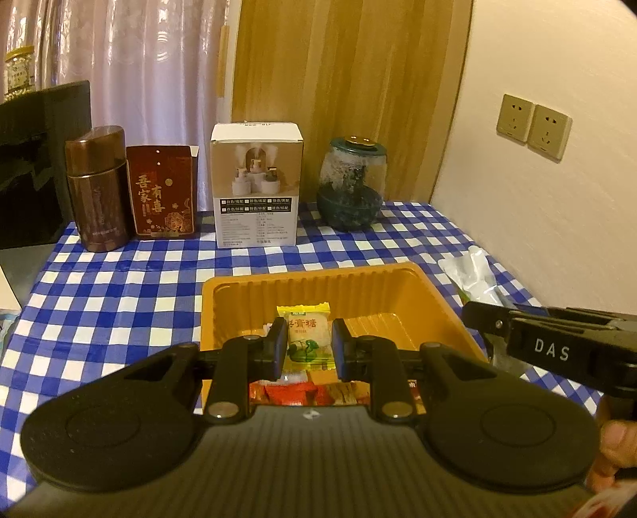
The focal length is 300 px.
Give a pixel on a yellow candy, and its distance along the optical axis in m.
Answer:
(307,336), 0.145 m

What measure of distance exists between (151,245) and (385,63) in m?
0.57

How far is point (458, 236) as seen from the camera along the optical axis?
2.021 feet

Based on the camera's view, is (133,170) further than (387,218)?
No

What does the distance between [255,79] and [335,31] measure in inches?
7.05

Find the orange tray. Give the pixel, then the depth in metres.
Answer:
[235, 295], 0.332 metres

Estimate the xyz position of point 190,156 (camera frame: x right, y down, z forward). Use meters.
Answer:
(-0.182, -0.145, 0.409)

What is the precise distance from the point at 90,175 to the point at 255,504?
48.6 centimetres

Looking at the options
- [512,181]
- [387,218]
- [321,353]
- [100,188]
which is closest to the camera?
[321,353]

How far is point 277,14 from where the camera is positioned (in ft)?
1.31

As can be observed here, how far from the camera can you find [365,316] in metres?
0.39

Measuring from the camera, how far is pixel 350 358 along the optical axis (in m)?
0.10

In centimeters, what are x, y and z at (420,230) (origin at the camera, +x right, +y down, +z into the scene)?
(24.0, -4.7, 61.6)

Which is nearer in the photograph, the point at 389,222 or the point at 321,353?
the point at 321,353

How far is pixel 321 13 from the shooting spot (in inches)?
16.34

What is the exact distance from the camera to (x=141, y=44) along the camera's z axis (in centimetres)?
91.7

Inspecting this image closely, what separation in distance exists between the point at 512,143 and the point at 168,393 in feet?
2.17

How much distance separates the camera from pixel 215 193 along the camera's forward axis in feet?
1.40

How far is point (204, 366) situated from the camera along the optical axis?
89 millimetres
